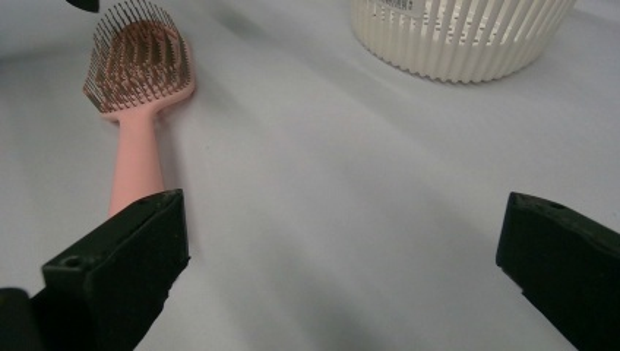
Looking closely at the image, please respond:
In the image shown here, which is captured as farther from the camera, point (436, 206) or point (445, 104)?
point (445, 104)

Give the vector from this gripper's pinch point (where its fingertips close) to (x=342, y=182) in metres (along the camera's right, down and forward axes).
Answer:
(0.010, -0.003, 0.069)

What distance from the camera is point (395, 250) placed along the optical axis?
15.5 centimetres

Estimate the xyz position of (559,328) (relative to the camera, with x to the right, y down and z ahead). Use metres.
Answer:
(0.059, 0.036, 0.074)

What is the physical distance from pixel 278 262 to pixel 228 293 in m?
0.027

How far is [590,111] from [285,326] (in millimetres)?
217

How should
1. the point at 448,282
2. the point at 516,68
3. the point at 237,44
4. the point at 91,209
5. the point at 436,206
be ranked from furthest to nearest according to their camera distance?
the point at 237,44
the point at 516,68
the point at 91,209
the point at 436,206
the point at 448,282

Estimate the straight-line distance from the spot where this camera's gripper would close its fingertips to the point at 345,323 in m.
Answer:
0.064

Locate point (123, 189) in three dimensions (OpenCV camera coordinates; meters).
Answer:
(-0.097, 0.007, 0.165)

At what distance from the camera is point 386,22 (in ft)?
0.688

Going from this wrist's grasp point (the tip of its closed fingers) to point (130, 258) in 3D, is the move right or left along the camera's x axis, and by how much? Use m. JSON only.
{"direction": "left", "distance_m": 0.042}

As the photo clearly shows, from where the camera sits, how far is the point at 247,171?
19.3cm

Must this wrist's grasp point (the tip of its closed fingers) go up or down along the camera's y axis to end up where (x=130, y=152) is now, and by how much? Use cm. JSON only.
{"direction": "up", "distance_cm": 1.9}

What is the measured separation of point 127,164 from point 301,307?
0.400 feet

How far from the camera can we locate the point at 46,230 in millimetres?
184

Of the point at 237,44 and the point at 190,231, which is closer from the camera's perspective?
the point at 190,231

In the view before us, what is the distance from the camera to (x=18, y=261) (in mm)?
174

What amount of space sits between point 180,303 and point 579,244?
0.153 m

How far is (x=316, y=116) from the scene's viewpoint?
214 mm

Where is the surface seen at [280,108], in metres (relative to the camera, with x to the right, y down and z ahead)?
(-0.021, -0.046, 0.223)

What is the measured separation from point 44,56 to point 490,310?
0.405 metres

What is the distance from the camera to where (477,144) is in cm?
18.7

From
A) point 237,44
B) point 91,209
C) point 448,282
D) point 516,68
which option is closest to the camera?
point 448,282

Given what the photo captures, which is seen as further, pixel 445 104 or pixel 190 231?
pixel 445 104

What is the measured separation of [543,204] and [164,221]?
3.54 inches

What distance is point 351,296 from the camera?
0.145 meters

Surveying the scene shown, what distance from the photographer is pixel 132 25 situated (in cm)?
27.3
